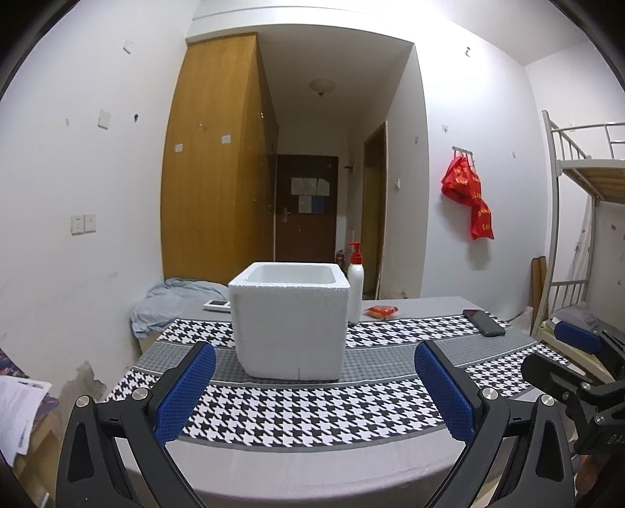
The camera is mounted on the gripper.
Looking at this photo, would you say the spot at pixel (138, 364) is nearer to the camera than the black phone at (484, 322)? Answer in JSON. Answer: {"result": true}
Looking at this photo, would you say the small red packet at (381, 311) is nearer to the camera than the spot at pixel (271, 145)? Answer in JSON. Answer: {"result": true}
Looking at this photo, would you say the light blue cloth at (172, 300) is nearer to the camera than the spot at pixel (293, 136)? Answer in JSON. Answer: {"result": true}
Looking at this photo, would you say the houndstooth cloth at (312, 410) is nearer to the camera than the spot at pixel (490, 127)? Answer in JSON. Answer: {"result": true}
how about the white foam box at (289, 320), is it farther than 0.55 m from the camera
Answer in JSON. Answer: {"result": false}
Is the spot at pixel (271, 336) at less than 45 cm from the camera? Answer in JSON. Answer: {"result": true}
